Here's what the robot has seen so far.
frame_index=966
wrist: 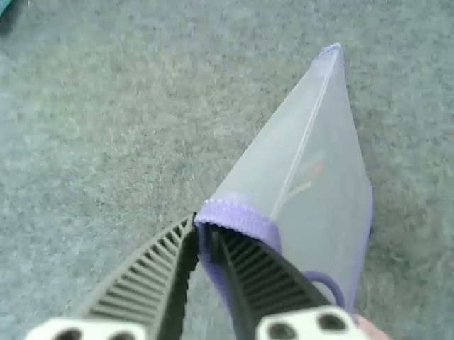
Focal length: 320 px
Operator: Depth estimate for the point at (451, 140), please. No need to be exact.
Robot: roughly 276 mm
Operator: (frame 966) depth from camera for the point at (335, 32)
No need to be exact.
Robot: roughly 296 mm
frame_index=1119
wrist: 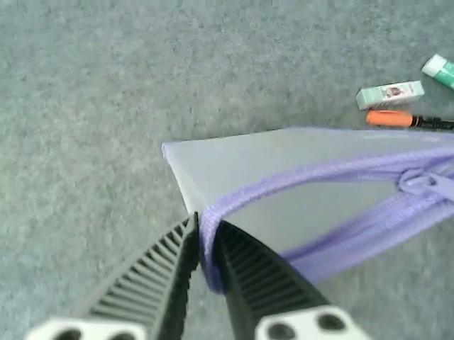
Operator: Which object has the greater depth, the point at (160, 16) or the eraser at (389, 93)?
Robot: the point at (160, 16)
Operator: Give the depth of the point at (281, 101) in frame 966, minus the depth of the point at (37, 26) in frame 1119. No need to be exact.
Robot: -81 mm
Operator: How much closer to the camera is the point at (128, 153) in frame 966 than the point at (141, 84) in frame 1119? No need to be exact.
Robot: 62 mm
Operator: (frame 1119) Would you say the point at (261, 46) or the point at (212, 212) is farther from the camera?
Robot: the point at (261, 46)
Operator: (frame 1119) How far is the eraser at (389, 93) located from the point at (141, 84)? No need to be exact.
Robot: roughly 250 mm
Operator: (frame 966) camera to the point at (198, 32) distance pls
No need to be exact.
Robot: roughly 298 mm
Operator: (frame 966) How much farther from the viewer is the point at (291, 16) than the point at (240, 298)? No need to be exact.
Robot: roughly 213 mm
